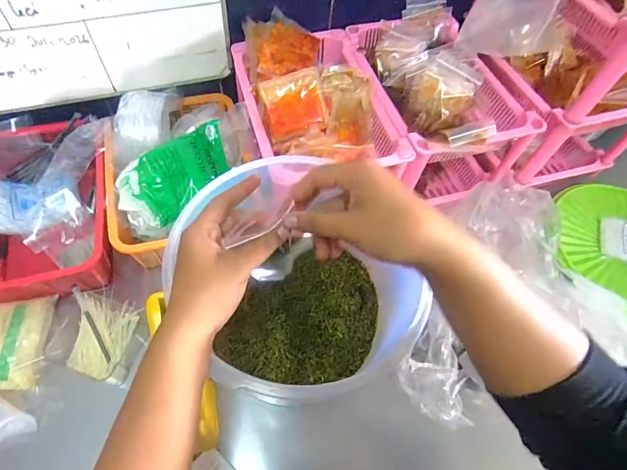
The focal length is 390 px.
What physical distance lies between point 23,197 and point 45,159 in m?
0.077

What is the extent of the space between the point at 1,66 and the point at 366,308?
633 millimetres

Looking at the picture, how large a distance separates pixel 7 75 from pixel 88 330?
1.330 ft

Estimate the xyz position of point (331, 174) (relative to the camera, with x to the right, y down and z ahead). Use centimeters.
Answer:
(1.3, -4.8, 30.8)

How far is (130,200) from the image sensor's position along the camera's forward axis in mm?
537

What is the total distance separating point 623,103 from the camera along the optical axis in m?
0.633

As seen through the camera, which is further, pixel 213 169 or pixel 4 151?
pixel 4 151

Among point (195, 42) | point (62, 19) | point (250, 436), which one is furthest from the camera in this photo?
point (250, 436)

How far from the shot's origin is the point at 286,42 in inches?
23.77

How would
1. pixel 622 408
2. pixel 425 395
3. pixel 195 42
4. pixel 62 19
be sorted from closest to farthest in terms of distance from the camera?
1. pixel 622 408
2. pixel 425 395
3. pixel 62 19
4. pixel 195 42

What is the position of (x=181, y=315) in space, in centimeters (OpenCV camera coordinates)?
(-10.2, 6.2, 28.8)

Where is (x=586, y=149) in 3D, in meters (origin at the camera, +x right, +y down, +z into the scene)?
(0.501, -0.158, 0.766)

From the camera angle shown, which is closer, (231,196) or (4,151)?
(231,196)

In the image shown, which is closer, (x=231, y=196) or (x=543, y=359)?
(x=543, y=359)

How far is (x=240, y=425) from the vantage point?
0.710m

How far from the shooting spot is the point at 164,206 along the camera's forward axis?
55.3 centimetres

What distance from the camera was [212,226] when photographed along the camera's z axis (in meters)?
0.315

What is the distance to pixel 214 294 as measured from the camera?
0.974 feet

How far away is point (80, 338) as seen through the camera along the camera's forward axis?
0.520 meters

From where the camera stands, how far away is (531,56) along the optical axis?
27.51 inches

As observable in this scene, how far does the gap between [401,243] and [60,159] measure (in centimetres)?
61.0

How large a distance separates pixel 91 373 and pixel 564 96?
2.839ft

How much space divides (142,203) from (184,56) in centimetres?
27.2
